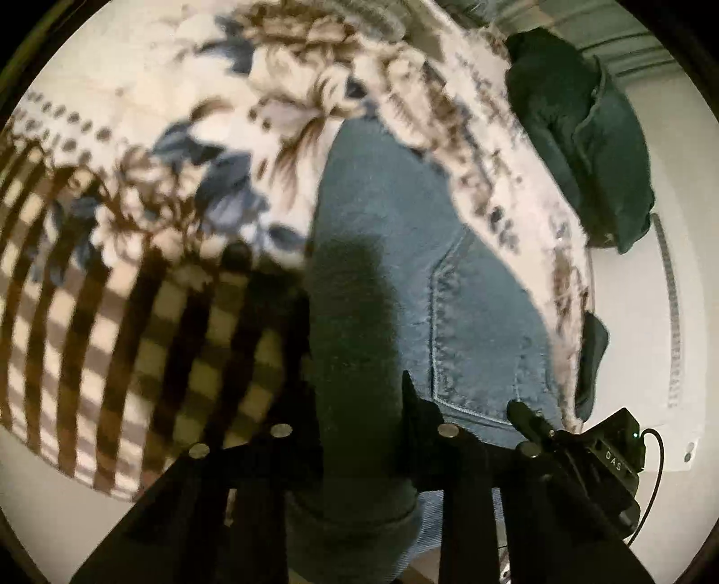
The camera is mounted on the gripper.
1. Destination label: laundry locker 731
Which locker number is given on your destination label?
The label gives locker 731.
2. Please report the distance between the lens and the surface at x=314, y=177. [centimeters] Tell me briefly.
Around 16.2 centimeters.
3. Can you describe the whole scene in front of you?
A blue denim item with visible stitching lies on a cream cloth printed with brown and blue flowers, which has a brown checked section on the left. A dark green bundle of fabric sits at the upper right, near a pale surface. My black gripper parts are at the bottom, along with a small black device with a cable on the right.
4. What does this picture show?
It shows a piece of blue denim lying on a floral and checked cloth, with my dark gripper in front of it.
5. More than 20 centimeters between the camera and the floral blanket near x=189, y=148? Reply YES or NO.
NO
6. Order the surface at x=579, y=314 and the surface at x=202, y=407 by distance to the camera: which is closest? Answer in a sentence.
It's the surface at x=202, y=407.
